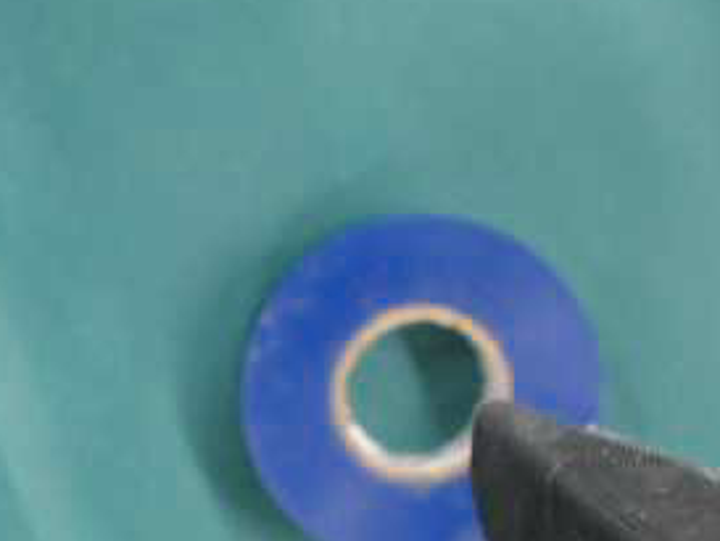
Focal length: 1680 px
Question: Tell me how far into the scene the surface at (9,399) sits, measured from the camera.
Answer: about 36.5 cm

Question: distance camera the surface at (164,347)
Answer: about 36.8 cm

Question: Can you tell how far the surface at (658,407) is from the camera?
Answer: about 38.0 cm

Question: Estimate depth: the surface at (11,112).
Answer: about 36.3 cm

